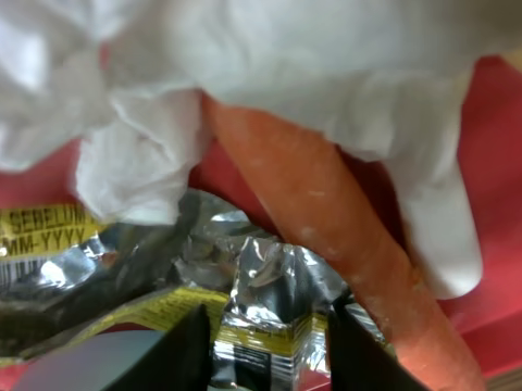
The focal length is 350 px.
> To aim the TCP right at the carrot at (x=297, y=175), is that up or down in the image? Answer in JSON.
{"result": "up"}
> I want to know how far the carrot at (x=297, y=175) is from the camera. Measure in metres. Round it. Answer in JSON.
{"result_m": 0.07}
